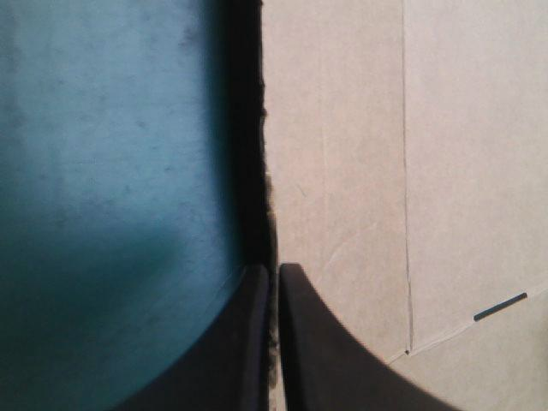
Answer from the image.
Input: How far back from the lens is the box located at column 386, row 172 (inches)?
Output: Approximately 8.7 in
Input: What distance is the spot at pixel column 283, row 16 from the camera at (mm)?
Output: Approximately 184 mm
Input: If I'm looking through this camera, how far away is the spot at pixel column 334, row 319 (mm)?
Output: Approximately 86 mm
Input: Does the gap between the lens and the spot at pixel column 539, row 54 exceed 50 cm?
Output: No
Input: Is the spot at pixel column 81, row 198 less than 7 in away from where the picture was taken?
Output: Yes
